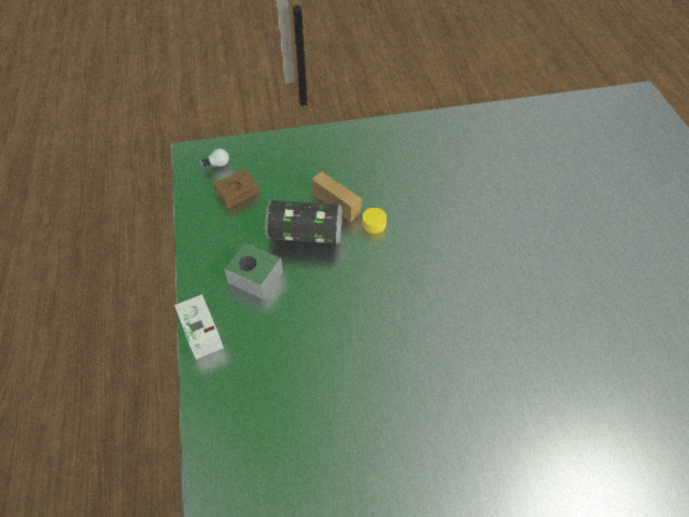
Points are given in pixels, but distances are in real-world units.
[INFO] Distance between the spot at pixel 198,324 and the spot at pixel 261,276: 12.1 cm
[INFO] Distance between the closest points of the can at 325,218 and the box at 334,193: 1.2 cm
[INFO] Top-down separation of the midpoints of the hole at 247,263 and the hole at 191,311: 11.7 cm
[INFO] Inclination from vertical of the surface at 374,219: 89 degrees
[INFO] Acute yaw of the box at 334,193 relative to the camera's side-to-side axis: 43 degrees
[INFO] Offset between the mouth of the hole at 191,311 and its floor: 0.7 cm
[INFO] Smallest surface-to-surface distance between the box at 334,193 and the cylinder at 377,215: 1.2 cm
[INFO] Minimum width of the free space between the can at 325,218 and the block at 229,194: 6.9 cm
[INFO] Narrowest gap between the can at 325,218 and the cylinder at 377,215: 3.5 cm
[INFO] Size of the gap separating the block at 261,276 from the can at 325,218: 3.3 cm
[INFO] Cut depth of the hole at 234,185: 0.7 cm
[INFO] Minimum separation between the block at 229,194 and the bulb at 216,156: 4.0 cm
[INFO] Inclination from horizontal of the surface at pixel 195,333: 0 degrees
